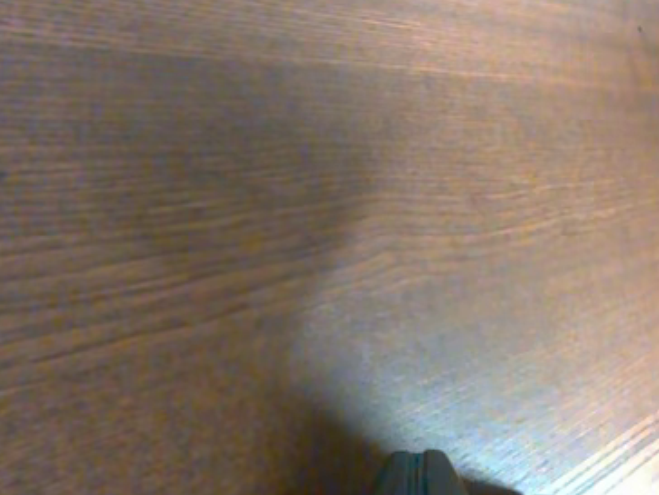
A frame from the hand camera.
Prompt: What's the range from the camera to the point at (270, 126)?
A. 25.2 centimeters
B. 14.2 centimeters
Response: A

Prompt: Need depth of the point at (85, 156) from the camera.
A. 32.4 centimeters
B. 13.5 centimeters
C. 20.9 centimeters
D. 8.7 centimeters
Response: C

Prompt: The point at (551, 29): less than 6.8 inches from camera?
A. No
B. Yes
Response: A

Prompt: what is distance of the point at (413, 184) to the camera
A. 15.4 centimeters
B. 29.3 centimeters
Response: B

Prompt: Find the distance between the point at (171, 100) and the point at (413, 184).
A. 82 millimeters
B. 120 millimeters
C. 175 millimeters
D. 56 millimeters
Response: B

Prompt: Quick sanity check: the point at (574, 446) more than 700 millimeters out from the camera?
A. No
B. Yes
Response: A

